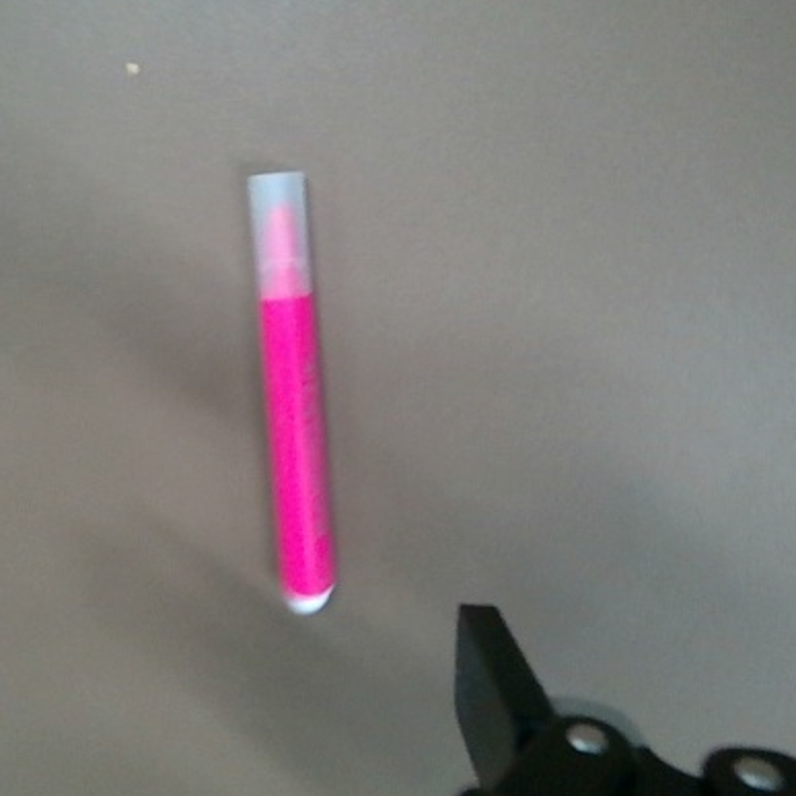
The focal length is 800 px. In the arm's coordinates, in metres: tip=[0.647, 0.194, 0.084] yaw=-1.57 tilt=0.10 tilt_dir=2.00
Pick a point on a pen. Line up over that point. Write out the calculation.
Pen: pixel (297, 414)
Going straight down, the gripper lands at: (270, 491)
Gap right in the picture ≈ 0.008 m
Gap up in the picture ≈ 0.025 m
Picture right, in the arm's axes = (cos(yaw), sin(yaw)) = (cos(-1.57), sin(-1.57)) = (0.001, -1.000)
Picture up, in the arm's axes = (-sin(yaw), cos(yaw)) = (1.000, 0.001)
Move = gap right × picture right + gap up × picture up = 0.008 × (0.001, -1.000) + 0.025 × (1.000, 0.001) = (0.025, -0.008) m
Goal = tip + move = (0.647, 0.194) + (0.025, -0.008) = (0.672, 0.186) m
Length of the move = √(0.025² + (-0.008)²) = 0.026 m
Lined up before the move (within 0.02 m)? 0.026 ≥ 0.02, so no
